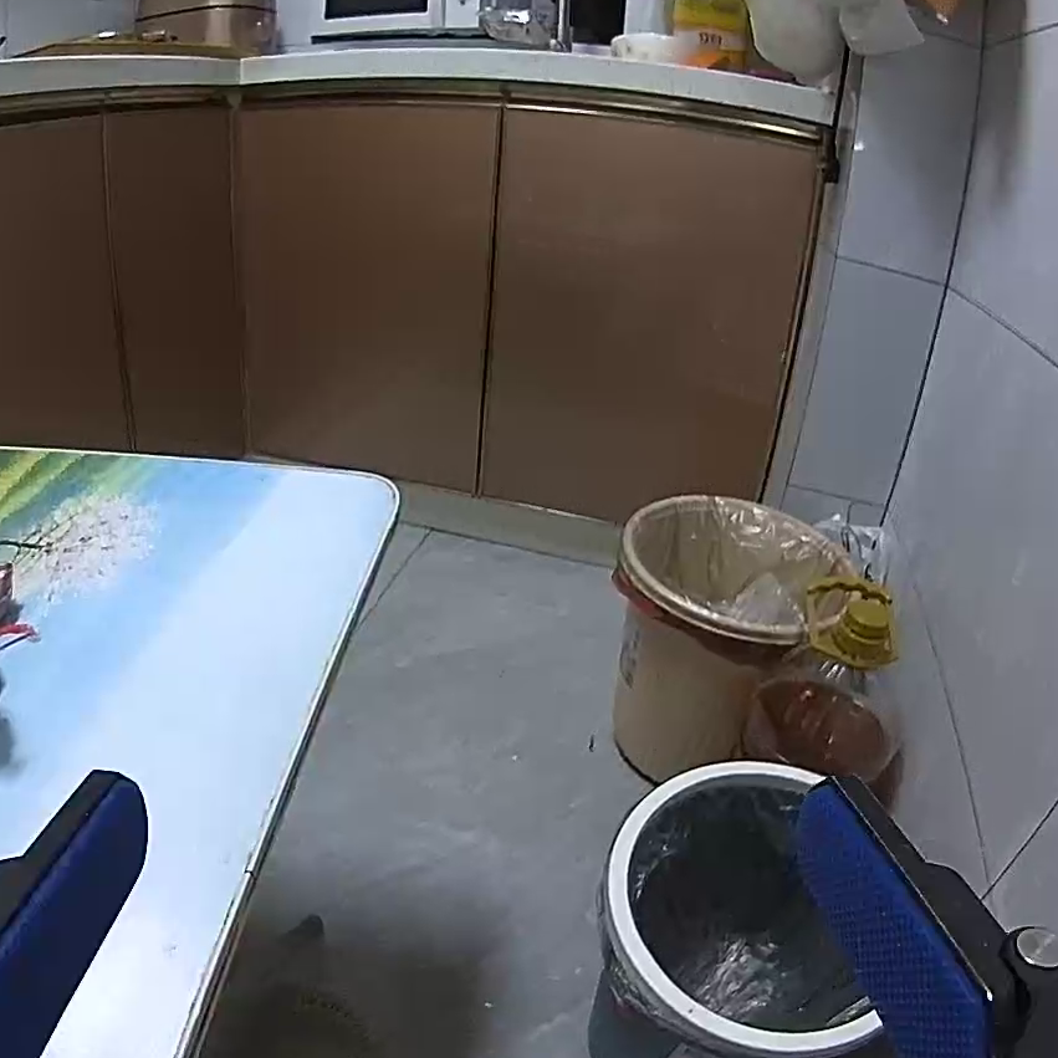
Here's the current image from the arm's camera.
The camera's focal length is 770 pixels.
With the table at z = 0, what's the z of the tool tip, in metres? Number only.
0.130

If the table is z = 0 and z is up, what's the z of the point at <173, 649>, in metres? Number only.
0.000

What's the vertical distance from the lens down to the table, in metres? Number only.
0.231

